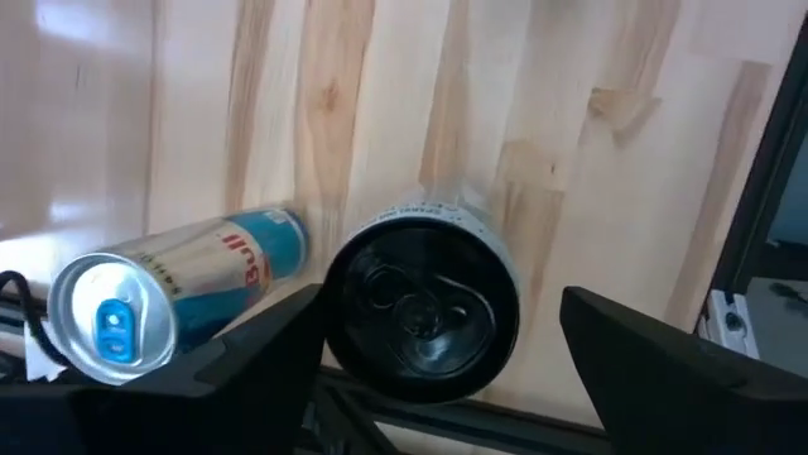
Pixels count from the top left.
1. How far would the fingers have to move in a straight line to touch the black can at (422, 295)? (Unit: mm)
About 7mm
